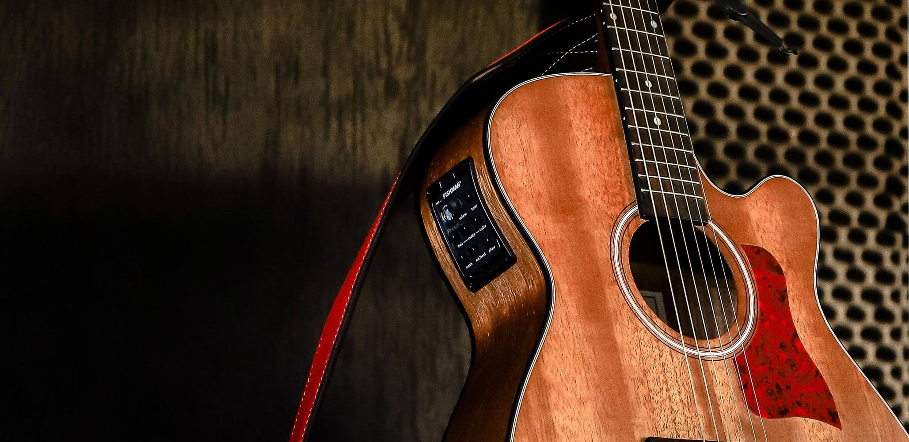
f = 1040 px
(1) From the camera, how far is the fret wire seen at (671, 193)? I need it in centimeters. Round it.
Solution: 78 cm
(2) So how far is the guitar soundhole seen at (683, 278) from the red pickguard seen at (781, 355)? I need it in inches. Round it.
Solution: 4 in
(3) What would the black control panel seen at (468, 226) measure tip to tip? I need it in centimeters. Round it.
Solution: 8 cm
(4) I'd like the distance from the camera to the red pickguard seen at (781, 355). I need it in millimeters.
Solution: 751 mm
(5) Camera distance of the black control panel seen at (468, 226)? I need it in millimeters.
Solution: 750 mm
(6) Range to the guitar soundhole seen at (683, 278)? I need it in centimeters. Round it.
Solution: 82 cm
